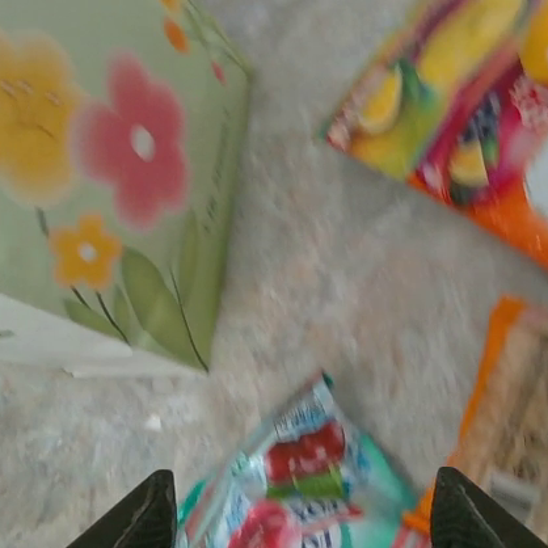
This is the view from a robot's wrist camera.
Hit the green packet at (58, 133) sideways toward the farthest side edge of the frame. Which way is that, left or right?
Right.

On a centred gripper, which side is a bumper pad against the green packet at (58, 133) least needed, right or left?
Right.

